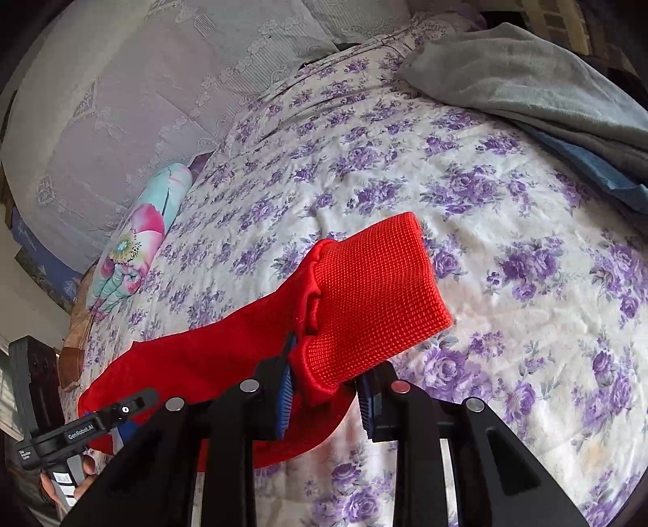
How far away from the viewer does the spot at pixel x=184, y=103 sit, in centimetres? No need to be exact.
about 52 centimetres
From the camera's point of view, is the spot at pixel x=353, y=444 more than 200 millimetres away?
no
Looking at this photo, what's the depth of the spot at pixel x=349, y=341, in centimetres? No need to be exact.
about 9 centimetres
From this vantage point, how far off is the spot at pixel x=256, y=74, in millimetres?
about 473 millimetres
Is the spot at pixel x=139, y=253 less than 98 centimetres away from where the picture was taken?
yes
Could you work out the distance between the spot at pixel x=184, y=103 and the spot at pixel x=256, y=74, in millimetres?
about 244 millimetres
